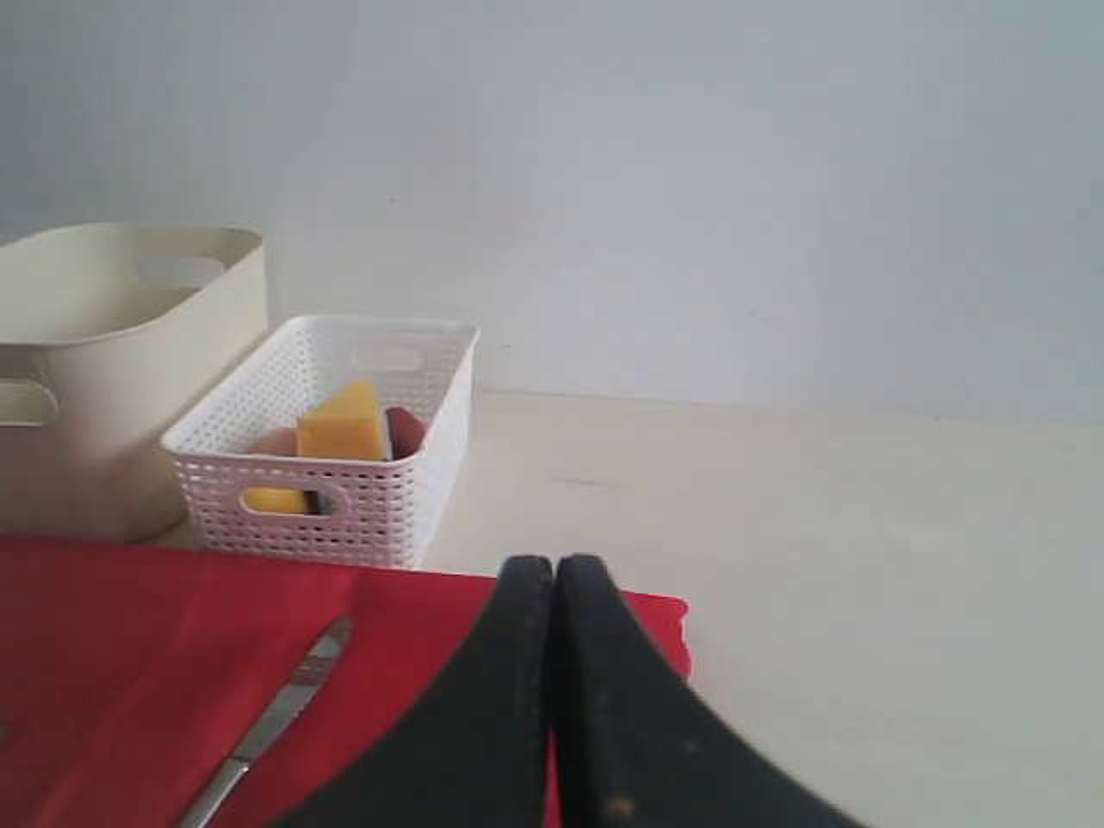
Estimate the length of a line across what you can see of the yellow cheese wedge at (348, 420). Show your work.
True size ≈ 5.0 cm
Endpoints: (299, 420), (385, 420)
Apparent size = 385 - 299 = 86 px
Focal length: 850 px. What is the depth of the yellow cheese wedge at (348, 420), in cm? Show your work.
Distance = focal length · true size / apparent size = 850 · 5.0 / 86 = 49.4 cm
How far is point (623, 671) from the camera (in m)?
0.085
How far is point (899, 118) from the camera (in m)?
0.599
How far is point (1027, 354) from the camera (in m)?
0.669
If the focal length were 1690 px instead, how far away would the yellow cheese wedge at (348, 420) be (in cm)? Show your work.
Distance = focal length · true size / apparent size = 1690 · 5.0 / 86 = 98.3 cm
